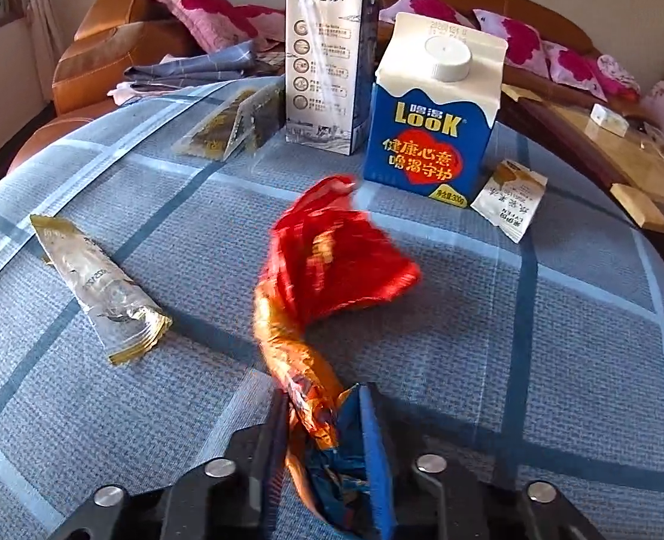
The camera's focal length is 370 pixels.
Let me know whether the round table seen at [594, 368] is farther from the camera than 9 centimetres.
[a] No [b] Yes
b
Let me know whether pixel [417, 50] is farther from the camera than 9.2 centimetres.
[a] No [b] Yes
b
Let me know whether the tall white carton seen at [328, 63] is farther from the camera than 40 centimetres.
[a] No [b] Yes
a
